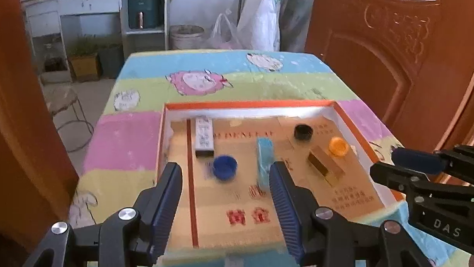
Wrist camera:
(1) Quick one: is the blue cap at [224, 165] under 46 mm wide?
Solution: Yes
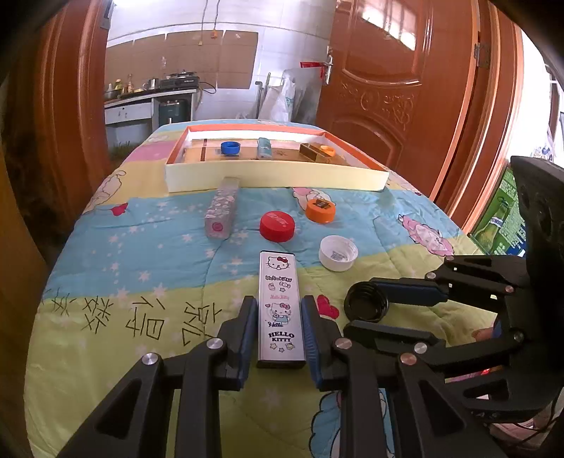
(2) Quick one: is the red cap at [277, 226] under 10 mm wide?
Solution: No
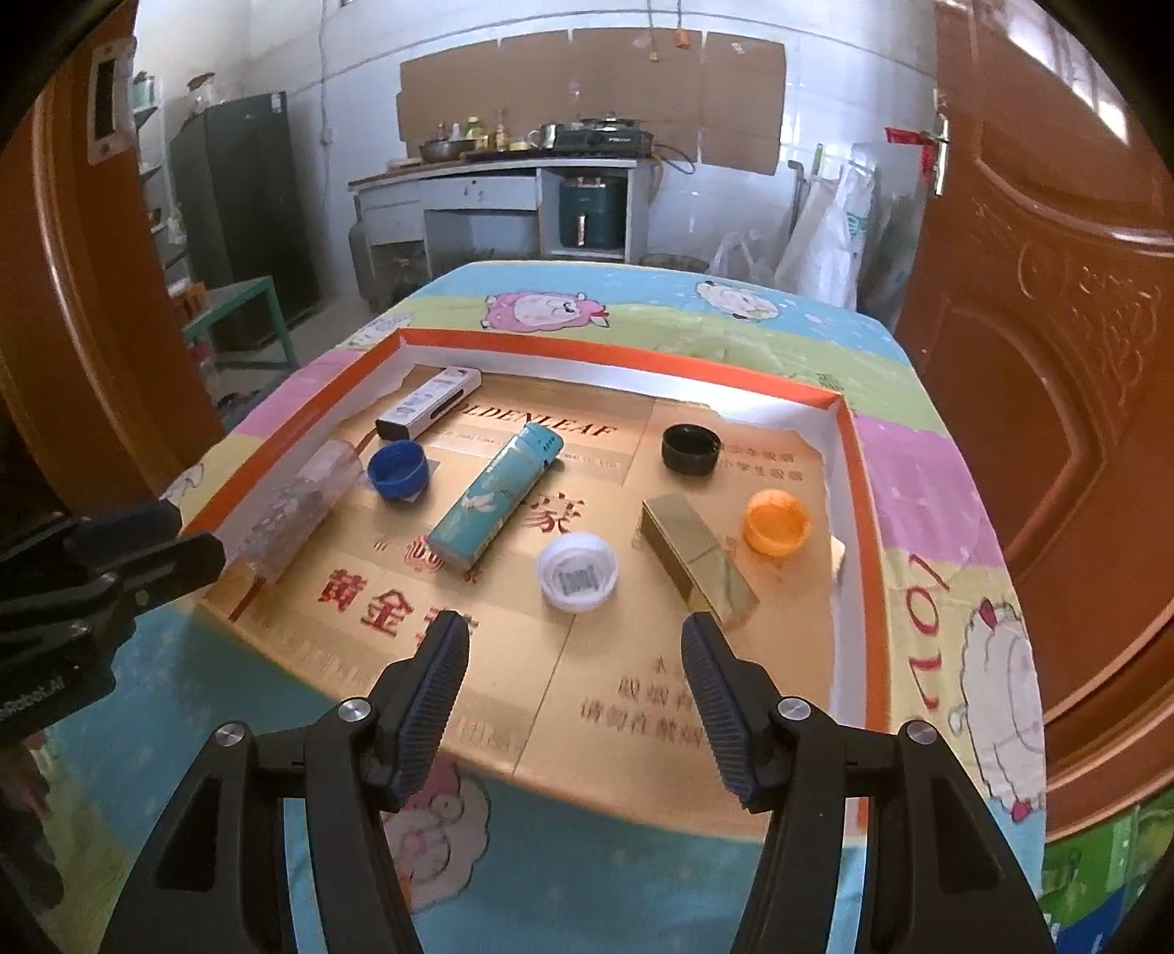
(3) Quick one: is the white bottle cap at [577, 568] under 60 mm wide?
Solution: Yes
